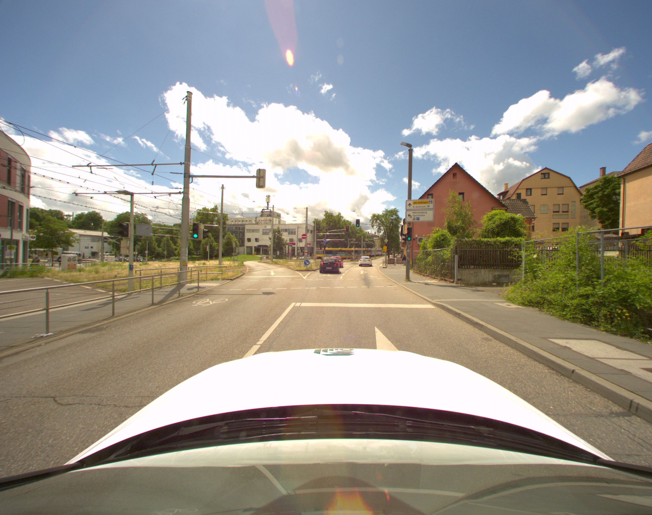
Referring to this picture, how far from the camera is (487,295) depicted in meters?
9.15

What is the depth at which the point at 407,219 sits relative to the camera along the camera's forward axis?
576 inches

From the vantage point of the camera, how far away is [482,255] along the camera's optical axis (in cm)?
1299

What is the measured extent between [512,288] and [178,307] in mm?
10877

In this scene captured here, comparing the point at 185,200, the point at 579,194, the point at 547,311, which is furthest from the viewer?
the point at 579,194

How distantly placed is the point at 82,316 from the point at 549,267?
1307 centimetres

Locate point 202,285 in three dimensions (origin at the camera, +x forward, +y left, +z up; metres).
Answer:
(12.48, 6.54, -1.49)

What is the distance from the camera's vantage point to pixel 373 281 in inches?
591

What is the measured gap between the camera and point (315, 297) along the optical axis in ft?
29.8

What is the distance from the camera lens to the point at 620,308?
464 centimetres

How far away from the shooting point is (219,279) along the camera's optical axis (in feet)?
49.5

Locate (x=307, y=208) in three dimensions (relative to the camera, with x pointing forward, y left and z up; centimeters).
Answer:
(2680, 252, 514)

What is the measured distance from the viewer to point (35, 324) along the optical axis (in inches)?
225

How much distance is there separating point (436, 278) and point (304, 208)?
15.9m

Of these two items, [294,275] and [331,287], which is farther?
[294,275]

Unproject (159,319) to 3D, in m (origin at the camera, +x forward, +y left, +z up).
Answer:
(5.99, 4.21, -1.53)

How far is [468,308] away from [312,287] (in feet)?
23.4

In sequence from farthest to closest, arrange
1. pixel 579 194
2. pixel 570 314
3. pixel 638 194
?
pixel 579 194, pixel 638 194, pixel 570 314

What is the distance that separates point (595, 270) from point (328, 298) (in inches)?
272

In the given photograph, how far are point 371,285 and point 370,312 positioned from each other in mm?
6471

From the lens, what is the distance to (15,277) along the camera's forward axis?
1549 cm

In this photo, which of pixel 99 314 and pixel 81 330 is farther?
pixel 99 314

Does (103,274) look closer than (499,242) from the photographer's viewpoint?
No
